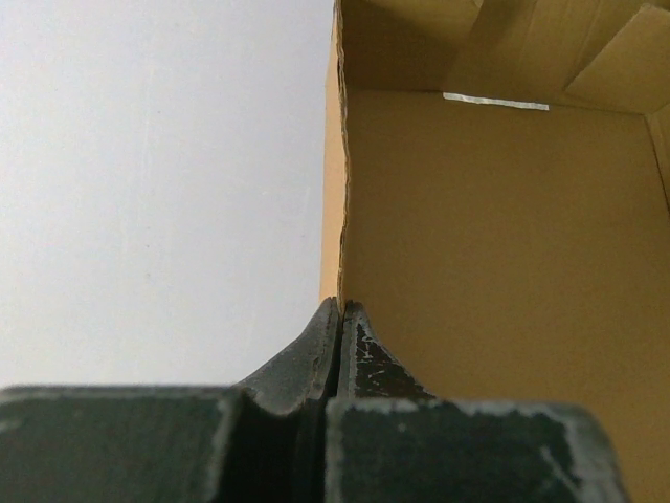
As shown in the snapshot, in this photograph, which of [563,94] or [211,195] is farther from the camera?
[211,195]

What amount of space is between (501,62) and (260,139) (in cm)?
36.3

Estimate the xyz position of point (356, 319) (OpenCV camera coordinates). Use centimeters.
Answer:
(0.6, 1.8, 11.9)

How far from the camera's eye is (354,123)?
21.0 cm

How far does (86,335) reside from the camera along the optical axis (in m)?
0.57

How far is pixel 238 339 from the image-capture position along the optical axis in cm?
61.4

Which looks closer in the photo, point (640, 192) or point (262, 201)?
point (640, 192)

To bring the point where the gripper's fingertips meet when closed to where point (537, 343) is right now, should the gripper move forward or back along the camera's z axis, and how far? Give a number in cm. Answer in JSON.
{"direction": "forward", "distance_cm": 4.6}

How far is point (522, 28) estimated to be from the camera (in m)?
0.19

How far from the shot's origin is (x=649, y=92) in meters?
0.21

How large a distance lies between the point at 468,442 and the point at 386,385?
0.05 m

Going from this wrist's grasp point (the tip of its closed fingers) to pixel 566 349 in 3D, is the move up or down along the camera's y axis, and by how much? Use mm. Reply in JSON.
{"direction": "down", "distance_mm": 25}

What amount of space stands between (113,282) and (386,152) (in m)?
0.45

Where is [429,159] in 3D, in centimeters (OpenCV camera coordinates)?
(4.5, -4.3, 21.0)

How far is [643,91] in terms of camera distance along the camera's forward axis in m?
0.21

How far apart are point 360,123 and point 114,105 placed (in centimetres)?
37.3

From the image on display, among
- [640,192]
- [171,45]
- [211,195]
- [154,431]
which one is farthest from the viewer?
[211,195]

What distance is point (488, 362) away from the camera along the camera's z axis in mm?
192

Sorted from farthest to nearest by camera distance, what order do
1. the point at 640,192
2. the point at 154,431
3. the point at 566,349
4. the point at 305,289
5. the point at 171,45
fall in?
the point at 305,289, the point at 171,45, the point at 640,192, the point at 566,349, the point at 154,431

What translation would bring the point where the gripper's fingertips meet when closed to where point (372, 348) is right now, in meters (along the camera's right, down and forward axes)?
(0.004, 0.003, -0.051)

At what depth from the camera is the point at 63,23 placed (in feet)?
1.47

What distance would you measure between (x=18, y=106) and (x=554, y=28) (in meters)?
0.49

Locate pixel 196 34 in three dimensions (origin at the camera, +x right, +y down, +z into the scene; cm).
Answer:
(-14.1, -22.3, 47.2)

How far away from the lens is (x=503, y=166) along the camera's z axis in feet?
0.70

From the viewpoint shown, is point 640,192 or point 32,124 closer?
point 640,192

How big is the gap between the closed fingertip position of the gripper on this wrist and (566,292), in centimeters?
11.6

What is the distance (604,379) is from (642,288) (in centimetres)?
4.9
